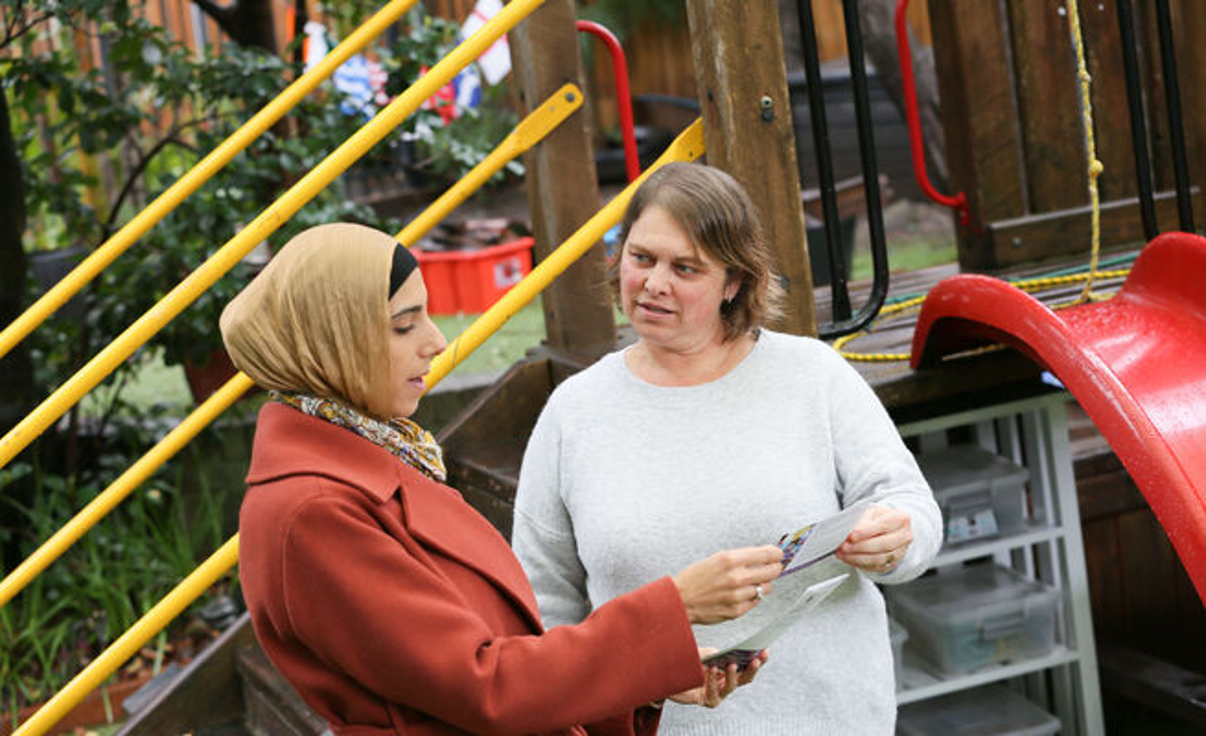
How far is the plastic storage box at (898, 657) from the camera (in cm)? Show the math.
Edge pixels: (892, 616), (900, 686)
Actual span ≈ 18.2 cm
Span in the image = √((900 − 892)² + (686 − 616)²) = 70 px
Focal length ≈ 1390 px
Depth = focal length × actual span / span in the image = 1390 × 18.2 / 70 = 361.4 cm
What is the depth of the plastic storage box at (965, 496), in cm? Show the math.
Edge pixels: (923, 473), (1028, 473)
Actual span ≈ 27.6 cm
Span in the image = 1028 − 923 = 105 px
Depth = focal length × actual span / span in the image = 1390 × 27.6 / 105 = 365.4 cm
